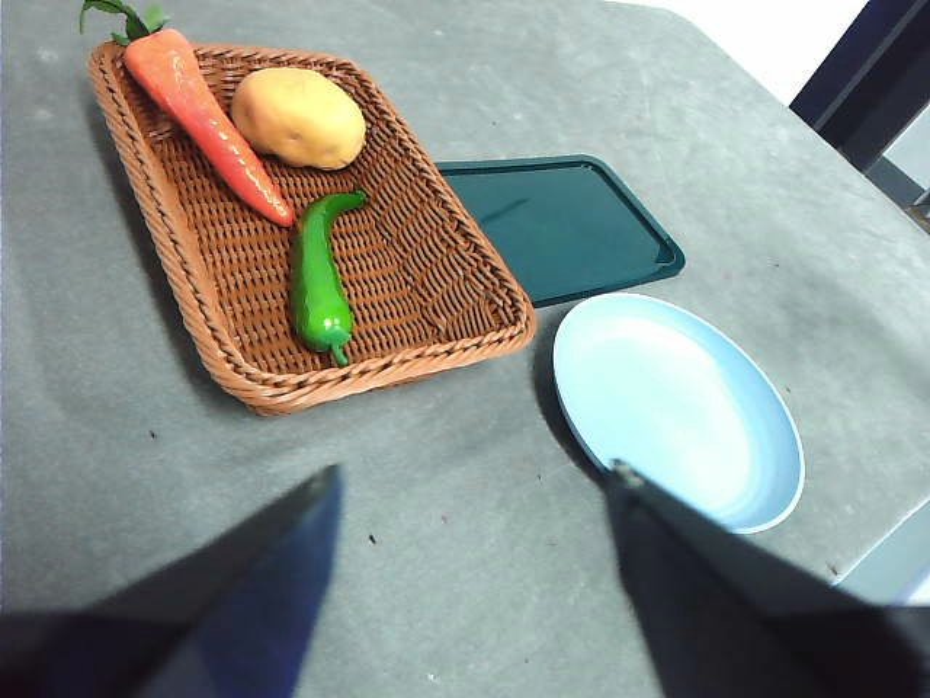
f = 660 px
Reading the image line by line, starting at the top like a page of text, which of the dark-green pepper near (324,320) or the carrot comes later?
the dark-green pepper

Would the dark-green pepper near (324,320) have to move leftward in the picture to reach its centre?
no

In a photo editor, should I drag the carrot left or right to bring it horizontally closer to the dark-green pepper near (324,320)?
right

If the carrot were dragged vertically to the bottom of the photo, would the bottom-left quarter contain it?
yes

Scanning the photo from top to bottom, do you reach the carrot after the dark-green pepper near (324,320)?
no

